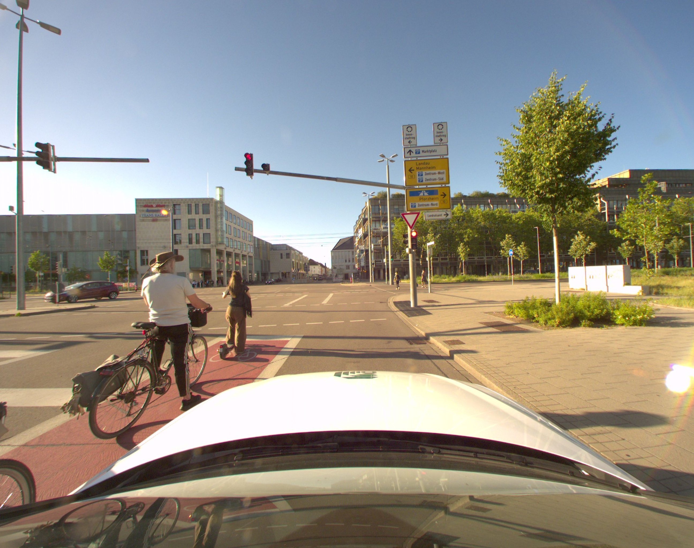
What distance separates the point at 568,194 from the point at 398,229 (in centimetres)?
4972

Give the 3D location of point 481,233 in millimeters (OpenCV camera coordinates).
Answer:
(28864, -8626, 57904)

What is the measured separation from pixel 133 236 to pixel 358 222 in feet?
182

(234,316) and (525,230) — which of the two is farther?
(525,230)

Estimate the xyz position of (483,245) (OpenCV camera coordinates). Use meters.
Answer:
(29.18, -5.84, 57.54)

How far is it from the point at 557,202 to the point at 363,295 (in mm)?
11904

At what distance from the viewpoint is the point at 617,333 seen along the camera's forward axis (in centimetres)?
526

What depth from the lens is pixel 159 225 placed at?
60.6 metres

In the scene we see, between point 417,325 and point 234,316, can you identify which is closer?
point 234,316

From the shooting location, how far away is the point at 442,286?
24790mm

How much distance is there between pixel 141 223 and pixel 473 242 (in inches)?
2963

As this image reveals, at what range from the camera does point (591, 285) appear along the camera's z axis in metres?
15.0

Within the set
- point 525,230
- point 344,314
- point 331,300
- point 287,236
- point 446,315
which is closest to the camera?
point 446,315

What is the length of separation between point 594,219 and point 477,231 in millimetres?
28936

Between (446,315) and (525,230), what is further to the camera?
(525,230)

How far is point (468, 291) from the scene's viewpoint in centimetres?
1793

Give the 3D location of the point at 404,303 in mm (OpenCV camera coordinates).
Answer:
(2512, 1473, 12346)

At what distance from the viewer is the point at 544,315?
645cm

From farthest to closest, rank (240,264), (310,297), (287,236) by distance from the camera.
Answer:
(240,264)
(287,236)
(310,297)

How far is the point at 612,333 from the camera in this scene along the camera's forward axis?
5213 mm

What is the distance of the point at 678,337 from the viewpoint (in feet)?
15.6

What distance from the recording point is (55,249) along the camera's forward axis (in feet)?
193

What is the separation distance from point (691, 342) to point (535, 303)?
3.82 meters
